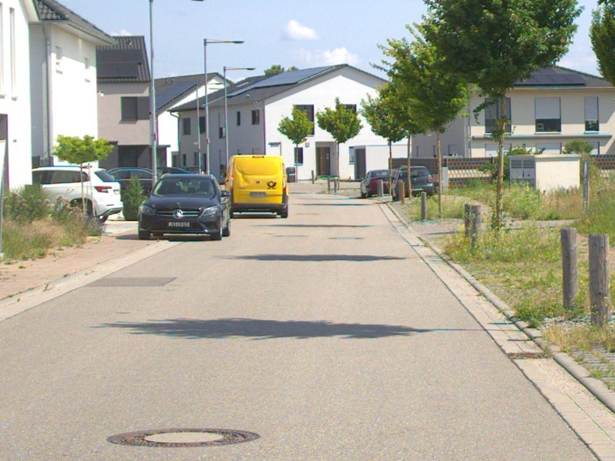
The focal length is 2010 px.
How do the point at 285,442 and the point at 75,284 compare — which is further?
the point at 75,284

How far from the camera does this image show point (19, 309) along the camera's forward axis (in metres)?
22.1

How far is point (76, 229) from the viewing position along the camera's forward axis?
39620 millimetres

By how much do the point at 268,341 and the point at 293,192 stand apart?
4554 centimetres

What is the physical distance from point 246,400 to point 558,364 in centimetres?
332

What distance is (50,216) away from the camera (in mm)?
41422

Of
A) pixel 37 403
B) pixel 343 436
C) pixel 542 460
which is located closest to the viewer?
pixel 542 460

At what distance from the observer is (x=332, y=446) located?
11.1 metres

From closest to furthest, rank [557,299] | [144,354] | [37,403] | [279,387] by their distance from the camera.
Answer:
[37,403] → [279,387] → [144,354] → [557,299]

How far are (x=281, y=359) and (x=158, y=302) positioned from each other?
6.80 m

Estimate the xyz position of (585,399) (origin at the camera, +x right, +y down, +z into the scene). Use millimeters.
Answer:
(1850, 1118, 13338)

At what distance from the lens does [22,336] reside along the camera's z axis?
1837 centimetres

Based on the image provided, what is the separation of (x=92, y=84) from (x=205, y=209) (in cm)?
2171

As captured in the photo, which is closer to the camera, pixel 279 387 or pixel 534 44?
pixel 279 387

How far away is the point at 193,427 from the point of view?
1193 centimetres

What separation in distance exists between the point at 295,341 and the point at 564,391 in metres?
4.36

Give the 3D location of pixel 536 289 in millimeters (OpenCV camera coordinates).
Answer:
(2774, 714, 24356)

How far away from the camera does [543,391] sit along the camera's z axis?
13.8 metres

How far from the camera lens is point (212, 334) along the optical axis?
18.6 m

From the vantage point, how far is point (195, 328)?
19265 mm

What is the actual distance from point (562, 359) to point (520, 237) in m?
16.3

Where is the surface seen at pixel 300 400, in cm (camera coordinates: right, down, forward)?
(-5, 112, 1331)

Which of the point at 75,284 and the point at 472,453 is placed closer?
the point at 472,453
